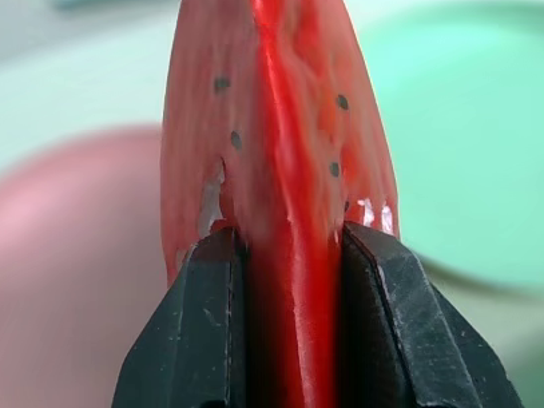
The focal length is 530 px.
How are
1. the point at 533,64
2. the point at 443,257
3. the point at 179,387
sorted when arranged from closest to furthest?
the point at 179,387
the point at 443,257
the point at 533,64

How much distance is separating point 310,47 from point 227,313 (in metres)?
0.05

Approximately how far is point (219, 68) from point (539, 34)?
302 millimetres

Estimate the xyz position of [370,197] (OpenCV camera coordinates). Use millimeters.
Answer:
(19, -1, 102)

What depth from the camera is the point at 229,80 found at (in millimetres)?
92

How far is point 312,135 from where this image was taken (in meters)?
0.08

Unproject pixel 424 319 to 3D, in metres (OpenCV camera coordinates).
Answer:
(0.019, 0.015, 0.068)

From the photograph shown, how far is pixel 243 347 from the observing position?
2.77 inches

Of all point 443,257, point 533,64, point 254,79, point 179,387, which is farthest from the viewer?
point 533,64

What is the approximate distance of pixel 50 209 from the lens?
0.28m

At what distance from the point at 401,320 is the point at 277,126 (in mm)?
32

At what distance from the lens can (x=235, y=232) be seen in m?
0.09

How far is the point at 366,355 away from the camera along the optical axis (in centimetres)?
7.0

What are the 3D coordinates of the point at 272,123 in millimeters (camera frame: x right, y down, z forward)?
(0, -12, 77)

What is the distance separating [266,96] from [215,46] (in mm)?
27

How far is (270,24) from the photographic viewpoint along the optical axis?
83mm

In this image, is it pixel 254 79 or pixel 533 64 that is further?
pixel 533 64

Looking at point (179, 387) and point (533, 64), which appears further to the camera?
point (533, 64)

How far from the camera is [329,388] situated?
0.07 meters

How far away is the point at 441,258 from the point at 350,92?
16.7 centimetres

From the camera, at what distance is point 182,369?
6.2cm

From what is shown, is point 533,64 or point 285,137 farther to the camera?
point 533,64

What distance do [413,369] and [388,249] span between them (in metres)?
0.02
